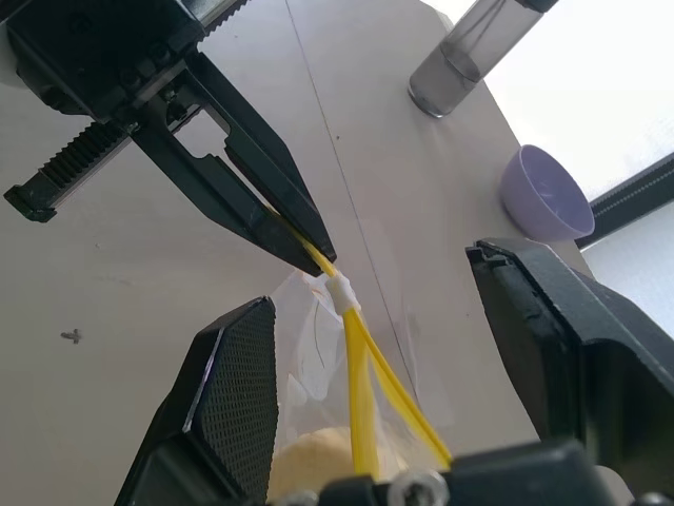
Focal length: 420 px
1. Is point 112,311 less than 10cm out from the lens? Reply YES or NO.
NO
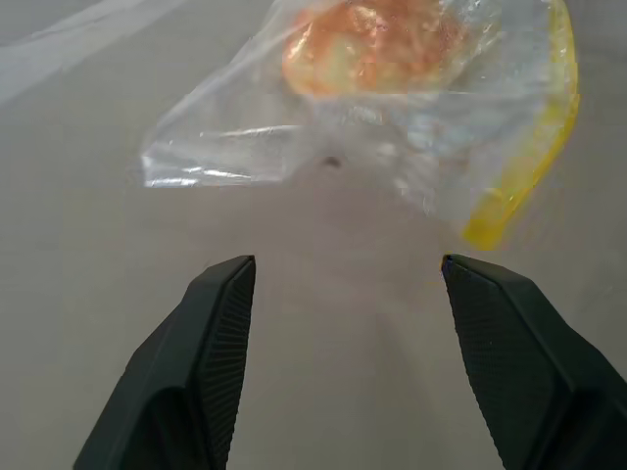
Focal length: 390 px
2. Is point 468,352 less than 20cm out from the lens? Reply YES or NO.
YES
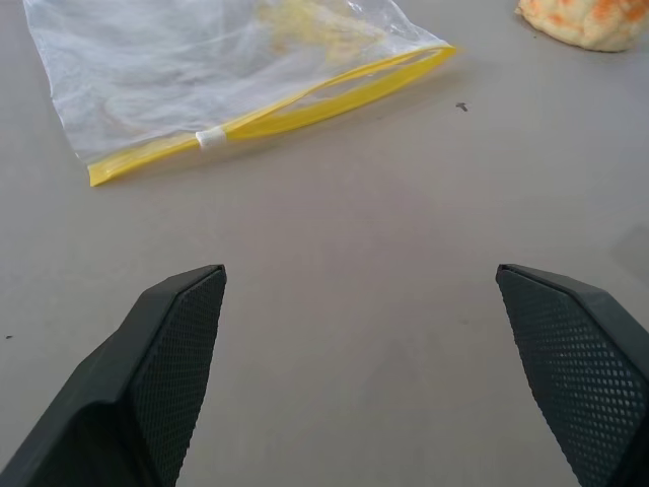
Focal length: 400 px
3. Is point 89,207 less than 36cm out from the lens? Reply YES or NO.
YES
